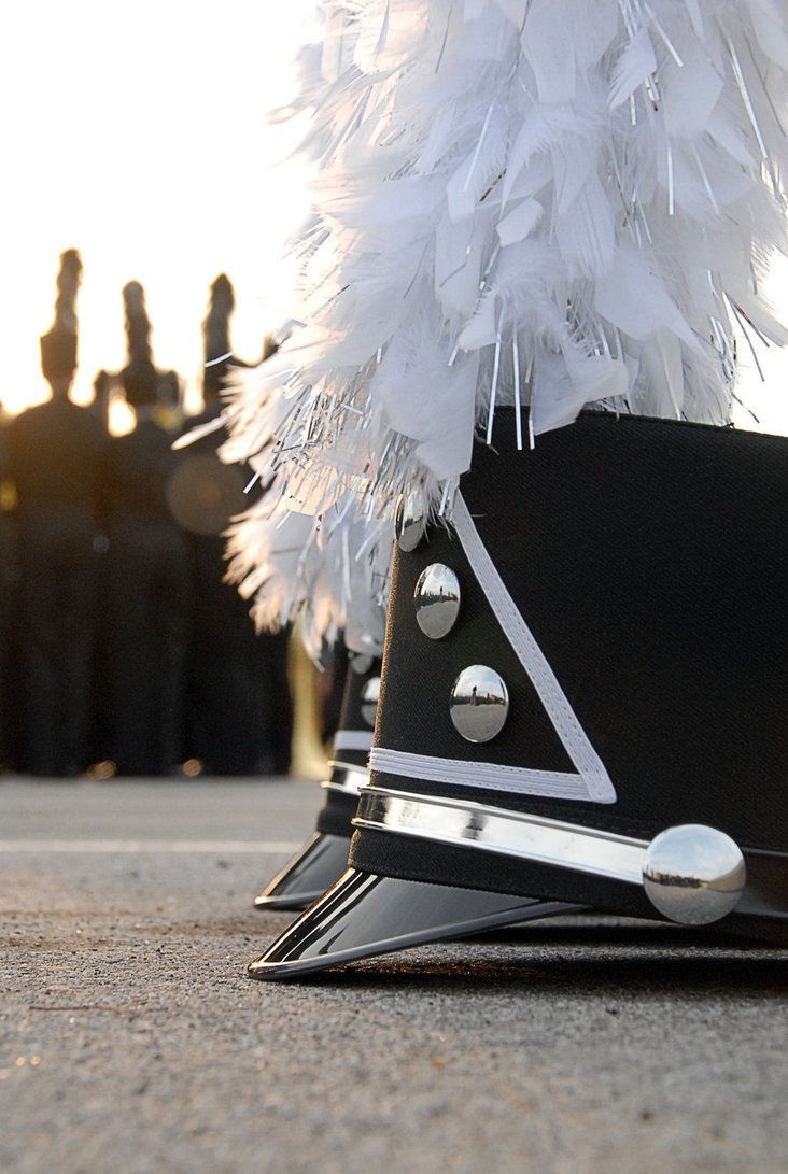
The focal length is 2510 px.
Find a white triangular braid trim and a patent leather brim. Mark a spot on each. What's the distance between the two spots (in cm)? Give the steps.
White triangular braid trim: at (532, 660), depth ≈ 93.3 cm
Patent leather brim: at (388, 923), depth ≈ 93.5 cm
Gap in the image plane ≈ 11.2 cm
Depth gap = 93.5 − 93.3 = 0.2 cm
Straight-line distance = √(gap in the image plane² + depth gap²) = √(11.2² + 0.2²) = 11.2 cm
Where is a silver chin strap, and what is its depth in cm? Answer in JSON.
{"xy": [657, 864], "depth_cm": 89.9}
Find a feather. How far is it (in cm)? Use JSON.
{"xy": [632, 69], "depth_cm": 94.1}
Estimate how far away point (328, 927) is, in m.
0.945
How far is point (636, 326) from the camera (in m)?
0.954
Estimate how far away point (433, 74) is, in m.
0.979
